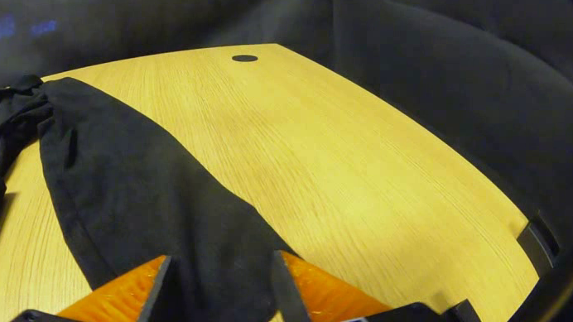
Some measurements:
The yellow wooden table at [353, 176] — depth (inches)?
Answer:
8.7 in
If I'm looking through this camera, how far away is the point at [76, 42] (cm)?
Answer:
51.4 cm
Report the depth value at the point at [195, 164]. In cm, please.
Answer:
20.8 cm
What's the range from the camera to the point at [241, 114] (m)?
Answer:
0.286 m
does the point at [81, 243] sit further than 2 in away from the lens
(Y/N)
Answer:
Y
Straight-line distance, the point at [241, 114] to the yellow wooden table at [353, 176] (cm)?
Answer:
14.1 cm
